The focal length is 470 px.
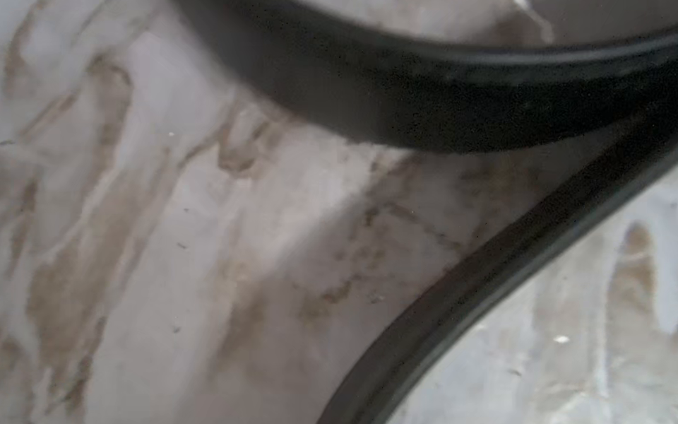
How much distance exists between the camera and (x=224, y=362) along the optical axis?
0.093m

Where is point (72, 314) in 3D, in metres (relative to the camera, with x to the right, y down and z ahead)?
(-0.057, 0.020, 0.093)

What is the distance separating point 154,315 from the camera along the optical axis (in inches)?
3.70

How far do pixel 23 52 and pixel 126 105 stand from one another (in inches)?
1.03

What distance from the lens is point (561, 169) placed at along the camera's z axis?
0.105 m

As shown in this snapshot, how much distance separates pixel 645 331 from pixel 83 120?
122mm

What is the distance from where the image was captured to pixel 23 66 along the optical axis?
10.1cm

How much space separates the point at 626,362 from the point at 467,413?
32 mm

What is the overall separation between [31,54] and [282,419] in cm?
9.2

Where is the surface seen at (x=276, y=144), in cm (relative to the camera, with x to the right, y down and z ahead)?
(-1.4, -1.3, 10.2)

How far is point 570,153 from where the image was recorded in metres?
0.105

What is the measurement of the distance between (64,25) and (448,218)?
0.300 ft

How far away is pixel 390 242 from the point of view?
3.93 inches

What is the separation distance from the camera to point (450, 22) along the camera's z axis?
0.108 meters

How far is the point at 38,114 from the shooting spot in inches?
3.91

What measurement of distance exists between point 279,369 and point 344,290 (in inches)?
0.80

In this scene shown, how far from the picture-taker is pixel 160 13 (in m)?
0.104

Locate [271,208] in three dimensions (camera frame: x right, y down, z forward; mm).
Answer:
(-15, 0, 99)
